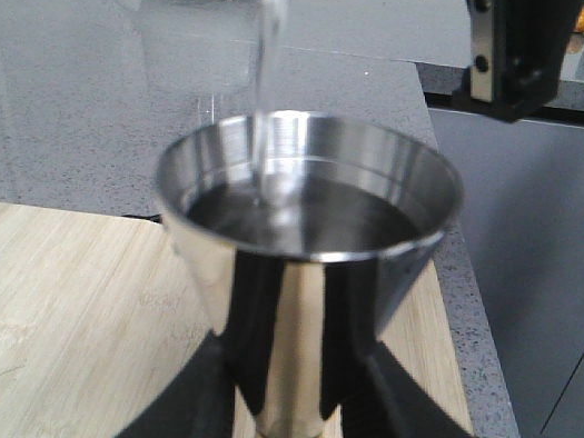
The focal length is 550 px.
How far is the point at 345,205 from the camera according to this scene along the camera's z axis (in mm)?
106

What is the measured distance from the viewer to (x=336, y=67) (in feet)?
2.239

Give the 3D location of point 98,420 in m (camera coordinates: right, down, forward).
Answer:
(-0.078, 0.082, 0.225)

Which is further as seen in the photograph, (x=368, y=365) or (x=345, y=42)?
(x=345, y=42)

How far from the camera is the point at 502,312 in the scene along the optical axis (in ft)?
3.207

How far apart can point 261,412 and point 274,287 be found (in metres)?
0.040

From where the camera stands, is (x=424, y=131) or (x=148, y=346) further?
(x=424, y=131)

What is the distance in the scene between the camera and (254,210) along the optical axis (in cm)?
10.9

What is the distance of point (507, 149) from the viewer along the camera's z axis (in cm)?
79.2

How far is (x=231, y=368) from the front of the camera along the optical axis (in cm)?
9.7

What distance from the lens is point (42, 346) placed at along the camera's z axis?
0.834 ft

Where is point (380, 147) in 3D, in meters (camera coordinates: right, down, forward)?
(0.017, -0.013, 0.102)

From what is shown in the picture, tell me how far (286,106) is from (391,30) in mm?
369

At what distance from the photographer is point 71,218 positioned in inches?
13.29

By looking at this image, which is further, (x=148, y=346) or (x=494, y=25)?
(x=148, y=346)

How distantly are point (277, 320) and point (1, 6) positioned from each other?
0.849 meters

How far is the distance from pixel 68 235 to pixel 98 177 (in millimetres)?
102

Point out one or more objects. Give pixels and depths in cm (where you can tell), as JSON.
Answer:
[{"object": "cutting board", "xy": [49, 335], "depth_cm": 26.0}, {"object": "steel jigger", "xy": [309, 246]}, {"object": "thin clear stream", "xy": [268, 90]}]
